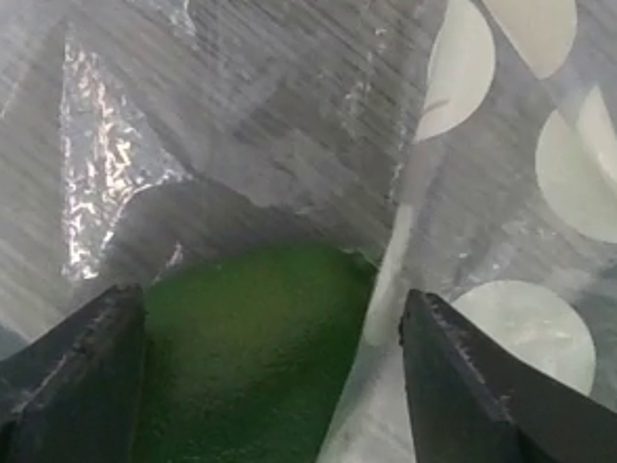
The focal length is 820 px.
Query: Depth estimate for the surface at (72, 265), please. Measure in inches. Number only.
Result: 7.6
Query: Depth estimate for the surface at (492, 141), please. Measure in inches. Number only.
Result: 6.9
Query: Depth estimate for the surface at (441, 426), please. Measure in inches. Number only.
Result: 4.3
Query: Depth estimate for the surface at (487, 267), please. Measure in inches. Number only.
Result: 7.3
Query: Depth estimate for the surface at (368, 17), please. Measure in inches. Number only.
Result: 6.7
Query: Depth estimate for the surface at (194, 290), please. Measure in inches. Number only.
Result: 6.4
